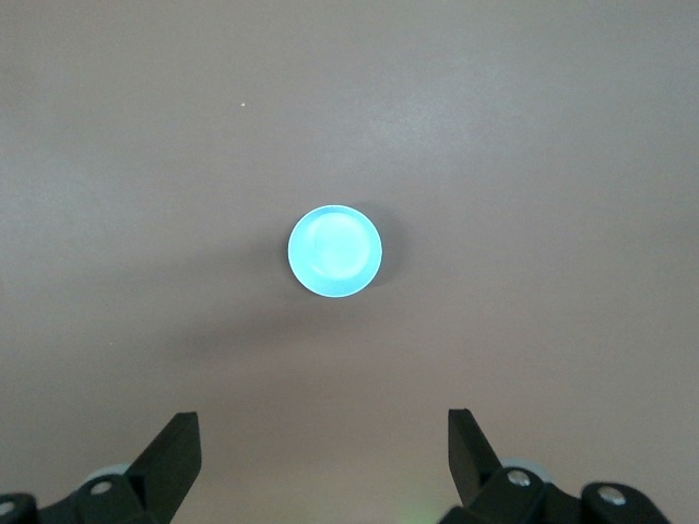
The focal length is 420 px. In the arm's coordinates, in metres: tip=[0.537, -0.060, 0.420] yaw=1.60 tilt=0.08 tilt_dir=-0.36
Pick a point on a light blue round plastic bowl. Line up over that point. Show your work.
Light blue round plastic bowl: at (333, 242)
Where the gripper would land: (350, 248)
Offset right in the image ≈ -0.023 m
Offset up in the image ≈ 0.008 m
Image right, in the arm's axes = (cos(yaw), sin(yaw)) = (cos(1.60), sin(1.60)) = (-0.029, 1.000)
Image up, in the arm's axes = (-sin(yaw), cos(yaw)) = (-1.000, -0.029)
Move = offset right * image right + offset up * image up = -0.023 * (-0.029, 1.000) + 0.008 * (-1.000, -0.029) = (-0.007, -0.023) m
New position = tip + move = (0.537, -0.060) + (-0.007, -0.023) = (0.530, -0.083) m
Length of the move = sqrt((-0.007)^2 + (-0.023)^2) = 0.024 m
Lined up already (within 0.02 m)? 0.024 >= 0.02, so no
